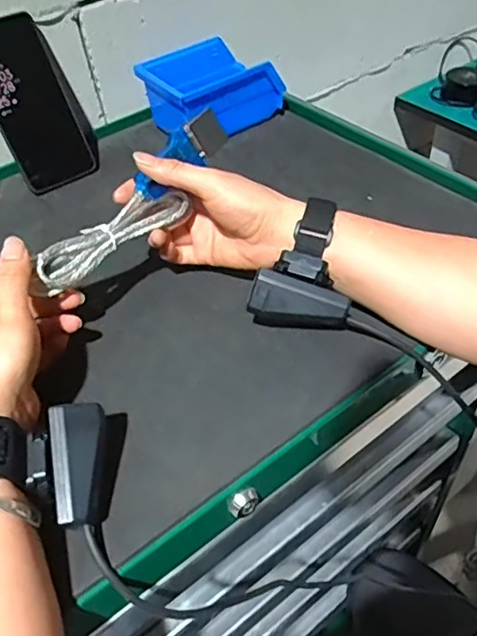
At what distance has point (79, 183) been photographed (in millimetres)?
612

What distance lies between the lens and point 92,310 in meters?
0.463

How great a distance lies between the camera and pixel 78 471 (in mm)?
316

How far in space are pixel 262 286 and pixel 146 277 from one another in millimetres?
146

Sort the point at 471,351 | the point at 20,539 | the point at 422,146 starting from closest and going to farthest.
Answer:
the point at 20,539 < the point at 471,351 < the point at 422,146

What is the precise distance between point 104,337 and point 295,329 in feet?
0.497

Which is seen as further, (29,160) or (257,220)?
(29,160)

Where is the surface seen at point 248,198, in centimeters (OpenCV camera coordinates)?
(0.8, -8.8, 40.8)

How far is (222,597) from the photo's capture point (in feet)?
1.458

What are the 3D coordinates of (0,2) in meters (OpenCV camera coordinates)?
(-0.235, -0.311, 0.552)

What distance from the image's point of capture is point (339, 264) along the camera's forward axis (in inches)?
15.61

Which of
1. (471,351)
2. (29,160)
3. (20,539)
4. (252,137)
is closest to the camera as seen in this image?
(20,539)

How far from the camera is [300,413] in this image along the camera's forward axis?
370 millimetres

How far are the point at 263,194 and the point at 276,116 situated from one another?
30.0 cm

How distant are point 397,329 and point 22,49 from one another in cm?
46.1

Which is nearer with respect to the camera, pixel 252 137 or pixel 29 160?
pixel 29 160

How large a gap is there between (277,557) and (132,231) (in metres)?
0.297

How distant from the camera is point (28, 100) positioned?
0.577m

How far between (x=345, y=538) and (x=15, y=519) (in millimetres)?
388

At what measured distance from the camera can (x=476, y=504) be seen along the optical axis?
1.166 m

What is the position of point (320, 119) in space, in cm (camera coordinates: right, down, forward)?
(9.5, -22.9, 64.0)

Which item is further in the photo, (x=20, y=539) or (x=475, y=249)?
(x=475, y=249)

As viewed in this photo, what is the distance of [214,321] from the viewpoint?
441 millimetres
